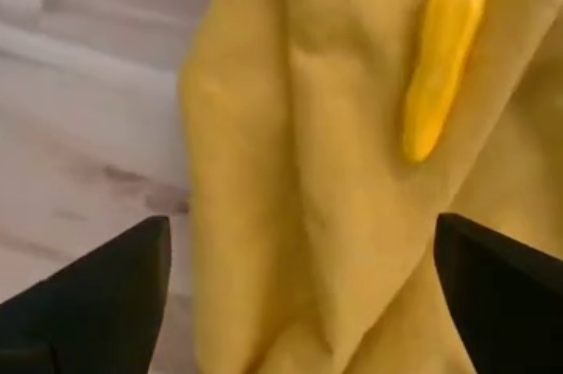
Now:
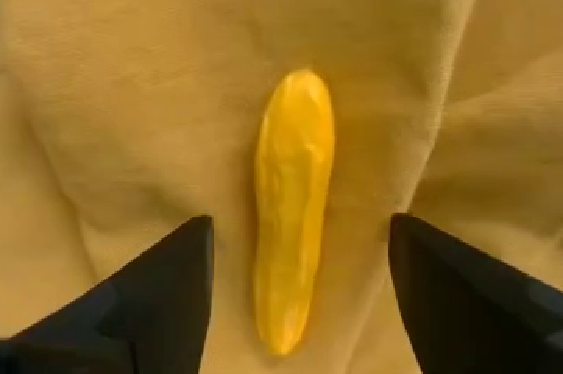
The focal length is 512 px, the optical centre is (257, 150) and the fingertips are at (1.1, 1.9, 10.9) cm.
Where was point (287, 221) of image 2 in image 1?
[443, 50]
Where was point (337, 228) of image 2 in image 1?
[473, 71]
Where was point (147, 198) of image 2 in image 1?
[349, 27]
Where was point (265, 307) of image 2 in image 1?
[412, 119]
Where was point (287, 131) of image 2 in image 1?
out of view
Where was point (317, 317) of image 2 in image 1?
[446, 136]
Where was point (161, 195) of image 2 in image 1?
[359, 25]
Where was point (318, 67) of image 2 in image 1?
out of view
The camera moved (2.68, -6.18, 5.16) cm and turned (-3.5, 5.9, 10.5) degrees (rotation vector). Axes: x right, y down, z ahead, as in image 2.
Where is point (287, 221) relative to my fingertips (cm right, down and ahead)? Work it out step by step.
Match in image 1: (443, 50)
Lens distortion: small
Corrected for the turn = (443, 50) rotated by (3.5, -5.9, -10.5) degrees = (364, -7)
Shift in y = -7 - 221 = -228 px
Pixels from centre = -7 - 150 = -157 px
Depth = (focal length * move down - pixels from centre * move ahead) / shift = (512 * (-6.18) - (-157) * 5.16) / (-228) = (-3164.16 - (-810.12)) / (-228) = -2354.04 / (-228) = 10.3 cm
Right of the camera = (x - centre x) * depth / focal length = (287 - 257) * 10.3 / 512 = 0.6 cm
Down from the camera = (y - centre y) * depth / focal length = (221 - 150) * 10.3 / 512 = 1.4 cm
Offset = (right, down, depth) - fingertips = (0.6, 1.4, 10.3) - (1.1, 1.9, 10.9) = (-0.5, -0.5, -0.6) cm
Between the fingers? yes
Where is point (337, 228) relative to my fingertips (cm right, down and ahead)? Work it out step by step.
Match in image 1: (473, 71)
Lens distortion: small
Corrected for the turn = (473, 71) rotated by (3.5, -5.9, -10.5) degrees = (396, 10)
Shift in y = 10 - 228 = -218 px
Pixels from centre = 10 - 150 = -140 px
Depth = (focal length * move down - pixels from centre * move ahead) / shift = (512 * (-6.18) - (-140) * 5.16) / (-218) = (-3164.16 - (-722.4)) / (-218) = -2441.76 / (-218) = 11.2 cm
Right of the camera = (x - centre x) * depth / focal length = (337 - 257) * 11.2 / 512 = 1.8 cm
Down from the camera = (y - centre y) * depth / focal length = (228 - 150) * 11.2 / 512 = 1.7 cm
Offset = (right, down, depth) - fingertips = (1.8, 1.7, 11.2) - (1.1, 1.9, 10.9) = (0.7, -0.2, 0.3) cm
Between the fingers? yes
